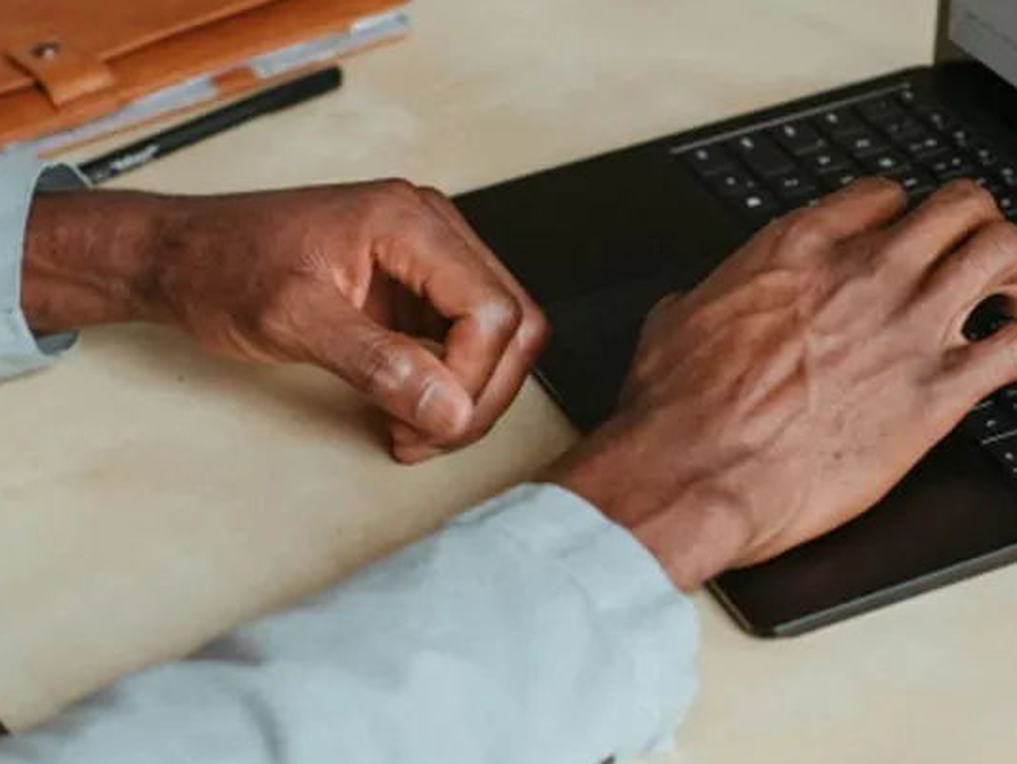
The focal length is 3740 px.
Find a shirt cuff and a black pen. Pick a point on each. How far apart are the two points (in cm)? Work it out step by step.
Shirt cuff: pixel (612, 599), depth ~ 122.4 cm
Black pen: pixel (210, 126), depth ~ 157.4 cm
Difference across the image ~ 23.7 cm
Depth difference = 157.4 - 122.4 = 35.0 cm
Distance = sqrt(difference across the image**2 + depth difference**2) = sqrt(23.7**2 + 35.0**2) = 42.3 cm
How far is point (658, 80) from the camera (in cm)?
160.7
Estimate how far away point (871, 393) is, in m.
1.306
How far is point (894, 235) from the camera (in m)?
1.359
